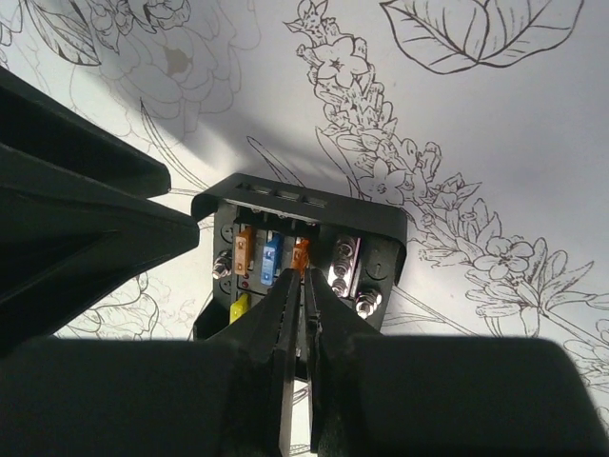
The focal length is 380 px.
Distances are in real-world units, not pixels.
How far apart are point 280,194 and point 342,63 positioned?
58 mm

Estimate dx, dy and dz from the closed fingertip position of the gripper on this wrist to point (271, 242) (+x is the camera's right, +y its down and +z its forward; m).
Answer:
(-0.009, -0.013, 0.008)

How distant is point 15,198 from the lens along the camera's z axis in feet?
0.29

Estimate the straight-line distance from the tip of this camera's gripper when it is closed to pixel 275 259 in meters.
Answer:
0.01

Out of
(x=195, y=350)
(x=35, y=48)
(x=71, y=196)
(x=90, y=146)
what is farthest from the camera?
(x=35, y=48)

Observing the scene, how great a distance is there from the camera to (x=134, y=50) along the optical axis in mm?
167

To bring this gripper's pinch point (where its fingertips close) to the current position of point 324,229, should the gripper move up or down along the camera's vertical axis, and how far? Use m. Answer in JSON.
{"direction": "up", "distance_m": 0.018}

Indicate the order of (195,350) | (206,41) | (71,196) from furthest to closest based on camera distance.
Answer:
1. (206,41)
2. (71,196)
3. (195,350)

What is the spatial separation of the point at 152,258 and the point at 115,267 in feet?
0.04

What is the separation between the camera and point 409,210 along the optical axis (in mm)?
165

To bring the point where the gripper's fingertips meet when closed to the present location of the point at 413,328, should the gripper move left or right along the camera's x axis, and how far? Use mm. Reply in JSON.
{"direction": "right", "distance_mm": 59}

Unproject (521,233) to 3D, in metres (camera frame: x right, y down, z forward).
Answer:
(0.090, 0.001, 0.156)

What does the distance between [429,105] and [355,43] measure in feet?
0.12

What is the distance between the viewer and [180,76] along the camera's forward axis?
0.17 m

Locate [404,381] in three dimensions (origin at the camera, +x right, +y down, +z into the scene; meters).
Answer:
(0.008, 0.013, 0.032)

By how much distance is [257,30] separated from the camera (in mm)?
150

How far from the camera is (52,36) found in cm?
17.5

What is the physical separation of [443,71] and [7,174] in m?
0.14

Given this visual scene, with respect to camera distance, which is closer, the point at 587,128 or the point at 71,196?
the point at 71,196

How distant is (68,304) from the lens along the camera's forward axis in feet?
0.39

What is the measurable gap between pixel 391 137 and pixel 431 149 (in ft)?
0.06

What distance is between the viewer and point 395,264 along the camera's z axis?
15.3 centimetres

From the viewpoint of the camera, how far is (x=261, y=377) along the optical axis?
4.8cm

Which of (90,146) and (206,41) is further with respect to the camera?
(206,41)

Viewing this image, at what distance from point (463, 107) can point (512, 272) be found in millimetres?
76

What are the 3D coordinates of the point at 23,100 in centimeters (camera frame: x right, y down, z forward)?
(-8.5, -3.9, 11.0)

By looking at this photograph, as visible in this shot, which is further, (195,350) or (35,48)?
(35,48)
